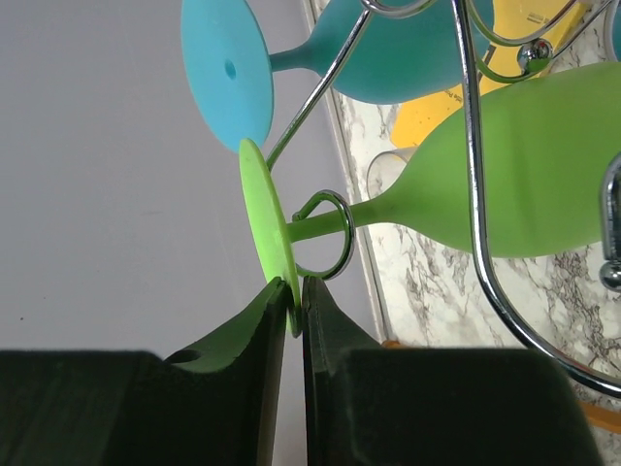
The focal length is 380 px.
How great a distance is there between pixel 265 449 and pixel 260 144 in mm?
122

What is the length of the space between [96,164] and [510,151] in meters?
0.500

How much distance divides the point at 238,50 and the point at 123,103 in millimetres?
426

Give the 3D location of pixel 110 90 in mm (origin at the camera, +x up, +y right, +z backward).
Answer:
(195, -271, -500)

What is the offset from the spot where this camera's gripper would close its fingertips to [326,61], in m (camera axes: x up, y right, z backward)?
(0.109, 0.014, -0.046)

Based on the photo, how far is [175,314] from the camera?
1.718ft

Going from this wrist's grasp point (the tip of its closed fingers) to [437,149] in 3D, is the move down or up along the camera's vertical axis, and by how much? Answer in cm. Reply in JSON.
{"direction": "up", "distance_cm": 5.4}

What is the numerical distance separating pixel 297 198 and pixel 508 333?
36.5 centimetres

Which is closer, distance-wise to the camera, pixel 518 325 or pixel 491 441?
pixel 491 441

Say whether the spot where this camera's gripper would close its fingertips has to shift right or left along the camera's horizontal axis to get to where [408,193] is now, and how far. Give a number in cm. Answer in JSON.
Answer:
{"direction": "right", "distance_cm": 4.6}

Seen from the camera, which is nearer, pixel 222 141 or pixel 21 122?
pixel 222 141

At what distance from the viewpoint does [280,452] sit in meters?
0.585

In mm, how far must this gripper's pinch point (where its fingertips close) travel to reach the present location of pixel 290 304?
14

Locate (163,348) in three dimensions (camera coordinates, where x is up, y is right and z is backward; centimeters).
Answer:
(-14.9, -20.4, -51.3)

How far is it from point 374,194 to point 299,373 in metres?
0.311

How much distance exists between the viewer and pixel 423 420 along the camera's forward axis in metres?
0.030

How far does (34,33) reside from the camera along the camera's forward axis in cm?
46.1

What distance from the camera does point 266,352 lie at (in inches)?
3.65

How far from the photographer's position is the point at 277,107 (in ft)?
2.051

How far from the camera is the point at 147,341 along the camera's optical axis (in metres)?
0.503

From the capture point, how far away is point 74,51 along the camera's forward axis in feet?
1.579

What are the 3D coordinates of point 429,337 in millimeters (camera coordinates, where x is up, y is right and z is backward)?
(-154, 179, -589)

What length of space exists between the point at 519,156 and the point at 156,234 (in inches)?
18.92

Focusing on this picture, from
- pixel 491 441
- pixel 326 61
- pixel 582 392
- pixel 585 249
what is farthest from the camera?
pixel 582 392

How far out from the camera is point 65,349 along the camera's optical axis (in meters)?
0.456

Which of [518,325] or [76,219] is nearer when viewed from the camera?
[518,325]

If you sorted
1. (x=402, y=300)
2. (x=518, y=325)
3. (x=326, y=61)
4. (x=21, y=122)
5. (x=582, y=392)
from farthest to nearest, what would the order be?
(x=402, y=300) → (x=21, y=122) → (x=582, y=392) → (x=326, y=61) → (x=518, y=325)
